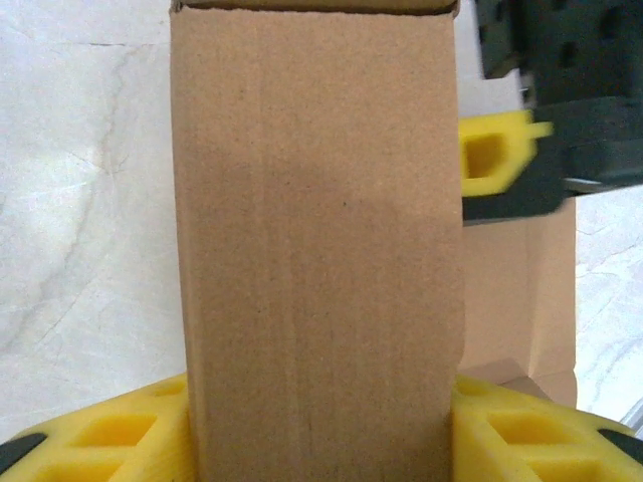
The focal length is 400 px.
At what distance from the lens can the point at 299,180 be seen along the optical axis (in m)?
0.061

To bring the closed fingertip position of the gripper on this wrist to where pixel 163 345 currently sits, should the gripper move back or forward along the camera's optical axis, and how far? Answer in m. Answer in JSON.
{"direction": "forward", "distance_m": 0.136}

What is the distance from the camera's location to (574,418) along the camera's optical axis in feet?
0.219

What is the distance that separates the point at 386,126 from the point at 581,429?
0.058m

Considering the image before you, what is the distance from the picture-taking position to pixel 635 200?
31.5cm

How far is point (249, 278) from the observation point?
60 millimetres

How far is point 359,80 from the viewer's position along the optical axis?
0.061 m

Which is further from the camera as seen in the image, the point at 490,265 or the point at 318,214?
the point at 490,265

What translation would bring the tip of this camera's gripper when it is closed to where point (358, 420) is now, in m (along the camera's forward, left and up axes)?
(-0.029, -0.006, 0.006)

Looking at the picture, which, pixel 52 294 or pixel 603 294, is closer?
pixel 52 294

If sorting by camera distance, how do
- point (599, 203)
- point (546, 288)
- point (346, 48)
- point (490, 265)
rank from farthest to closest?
1. point (599, 203)
2. point (546, 288)
3. point (490, 265)
4. point (346, 48)

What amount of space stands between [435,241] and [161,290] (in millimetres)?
197

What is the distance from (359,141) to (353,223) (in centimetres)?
1.3

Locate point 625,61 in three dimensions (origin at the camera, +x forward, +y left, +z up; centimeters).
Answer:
(9.0, -7.1, 4.2)

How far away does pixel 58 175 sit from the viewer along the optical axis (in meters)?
0.210

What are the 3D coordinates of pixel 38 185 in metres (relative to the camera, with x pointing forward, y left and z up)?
(0.207, 0.147, 0.030)

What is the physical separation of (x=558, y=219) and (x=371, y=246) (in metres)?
0.281

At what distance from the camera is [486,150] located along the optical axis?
99 mm

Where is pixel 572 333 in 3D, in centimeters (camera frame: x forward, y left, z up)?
(30.4, -19.9, -7.1)

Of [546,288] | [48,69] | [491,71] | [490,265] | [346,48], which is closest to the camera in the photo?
[346,48]

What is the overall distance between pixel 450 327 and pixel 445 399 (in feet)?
0.041

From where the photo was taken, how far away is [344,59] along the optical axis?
0.061 m

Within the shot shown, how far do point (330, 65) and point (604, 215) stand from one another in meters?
0.335

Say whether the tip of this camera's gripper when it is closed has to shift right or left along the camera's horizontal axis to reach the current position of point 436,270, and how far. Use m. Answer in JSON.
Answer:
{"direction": "right", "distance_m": 0.019}

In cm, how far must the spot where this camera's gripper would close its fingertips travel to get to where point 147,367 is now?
17.0

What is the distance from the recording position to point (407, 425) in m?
0.066

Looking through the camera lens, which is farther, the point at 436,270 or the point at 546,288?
the point at 546,288
